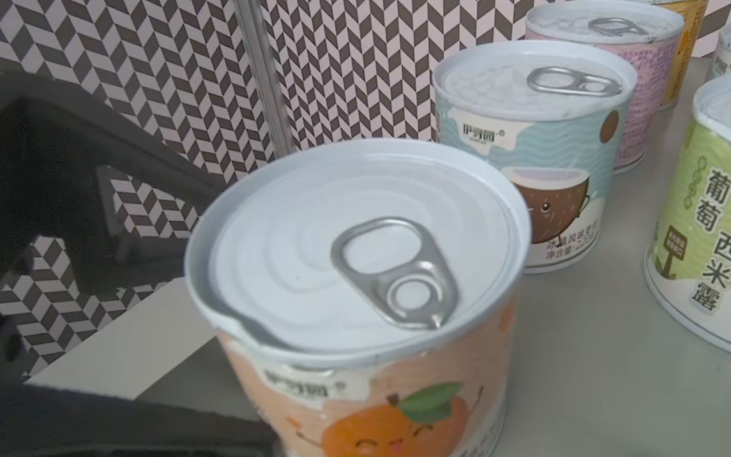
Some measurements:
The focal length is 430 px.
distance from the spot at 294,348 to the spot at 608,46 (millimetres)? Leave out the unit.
189
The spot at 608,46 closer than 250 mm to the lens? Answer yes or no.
Yes
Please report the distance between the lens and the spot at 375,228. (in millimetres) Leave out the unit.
96
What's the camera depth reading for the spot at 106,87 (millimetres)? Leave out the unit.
640
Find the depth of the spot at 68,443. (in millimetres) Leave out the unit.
81
